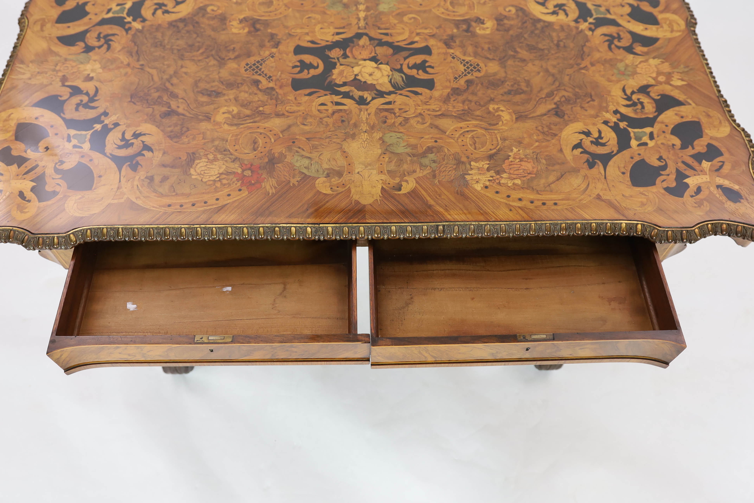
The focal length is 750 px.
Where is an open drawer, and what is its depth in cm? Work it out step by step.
Position in the image: (208, 304)
Edge pixels: (59, 308), (355, 302)
Size in pixels = √((355 − 59)² + (308 − 302)²) = 296 px
Physical size ≈ 47.0 cm
Depth = focal length × physical size / size in pixels = 750 × 47.0 / 296 = 119.1 cm
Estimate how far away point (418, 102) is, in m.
1.220
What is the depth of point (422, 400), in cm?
152.0
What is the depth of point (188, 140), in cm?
116.5
